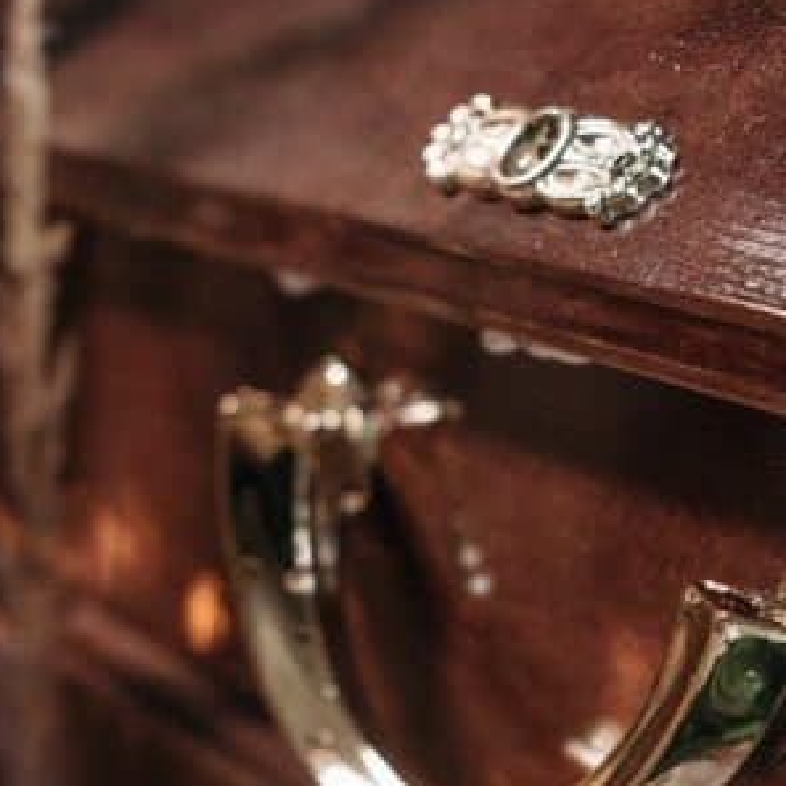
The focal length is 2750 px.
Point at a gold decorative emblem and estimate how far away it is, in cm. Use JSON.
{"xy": [551, 160], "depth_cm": 70.7}
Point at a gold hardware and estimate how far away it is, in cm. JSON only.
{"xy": [676, 734], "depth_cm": 66.4}
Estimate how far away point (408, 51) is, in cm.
81.7
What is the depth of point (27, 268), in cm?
95.0
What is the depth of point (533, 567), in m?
0.790
